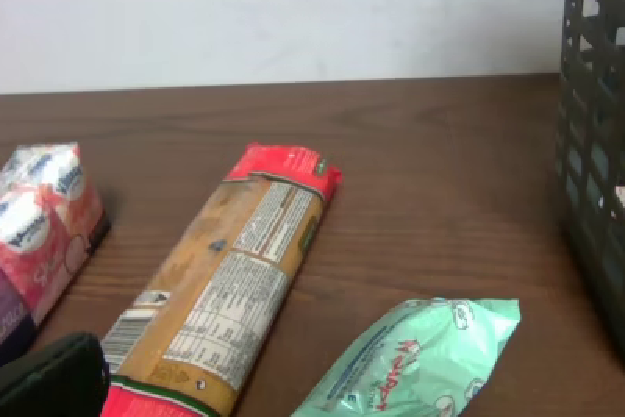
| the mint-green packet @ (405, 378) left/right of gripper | right |
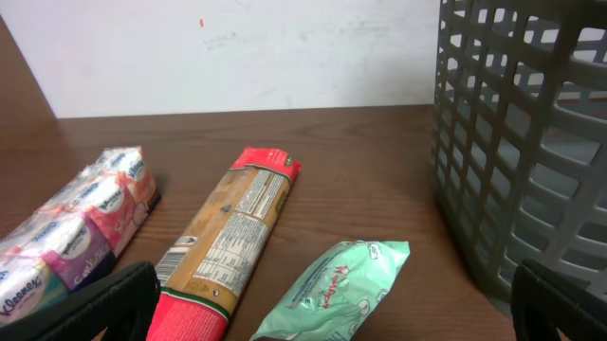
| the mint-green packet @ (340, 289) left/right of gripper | right |
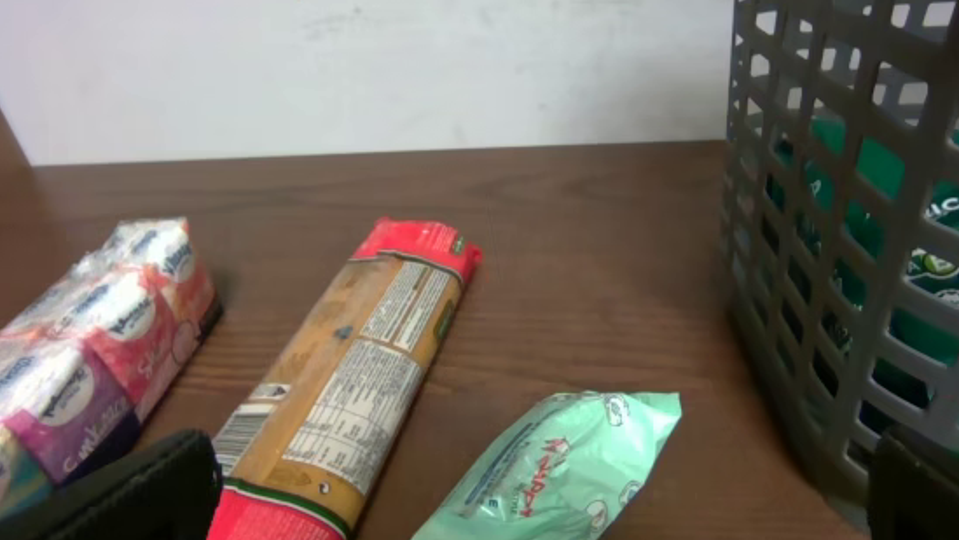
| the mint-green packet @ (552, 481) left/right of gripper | right |
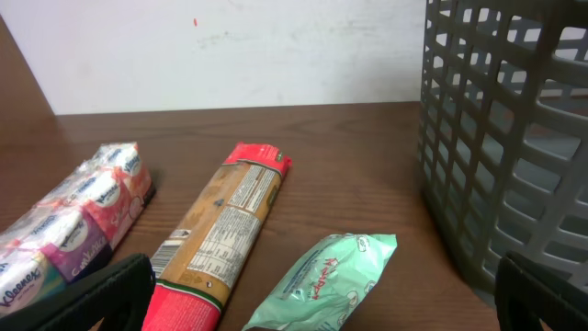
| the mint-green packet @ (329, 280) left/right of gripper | right |
